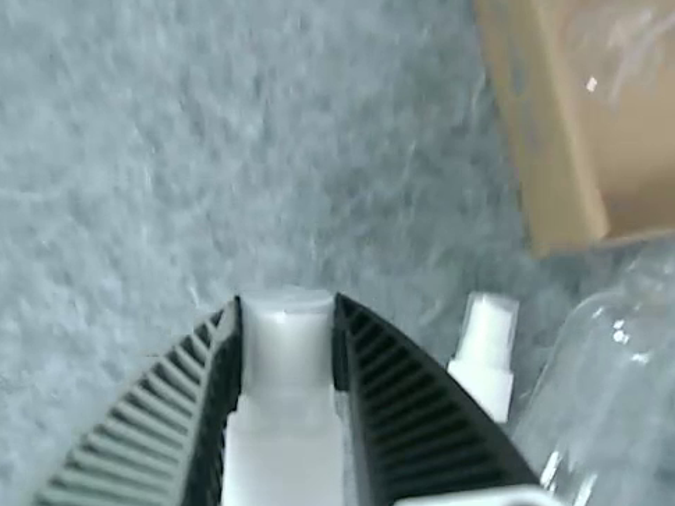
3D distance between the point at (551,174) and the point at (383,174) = 5.7 centimeters.
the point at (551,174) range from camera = 19.6 centimeters.
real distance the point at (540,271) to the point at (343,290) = 6.9 centimeters.
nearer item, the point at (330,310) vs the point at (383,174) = The point at (330,310).
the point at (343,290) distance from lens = 21.9 centimeters.
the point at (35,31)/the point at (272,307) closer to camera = The point at (272,307).
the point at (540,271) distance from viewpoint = 21.9 centimeters.
